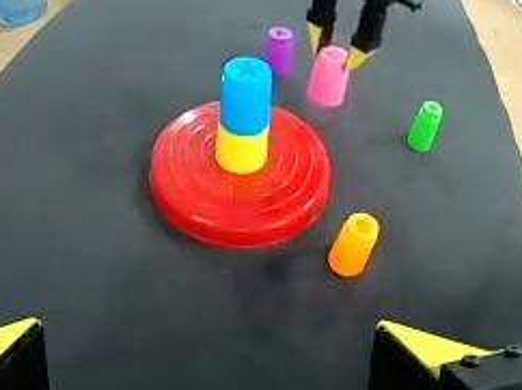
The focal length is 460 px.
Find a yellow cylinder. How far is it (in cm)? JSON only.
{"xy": [240, 154], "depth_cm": 39.6}
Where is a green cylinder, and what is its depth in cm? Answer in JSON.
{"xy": [423, 132], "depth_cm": 44.9}
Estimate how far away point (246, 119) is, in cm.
37.0
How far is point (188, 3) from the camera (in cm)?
70.1
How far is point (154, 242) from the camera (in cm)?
38.5
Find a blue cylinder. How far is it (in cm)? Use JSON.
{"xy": [244, 87], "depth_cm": 34.8}
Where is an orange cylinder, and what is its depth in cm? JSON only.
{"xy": [354, 240], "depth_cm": 33.4}
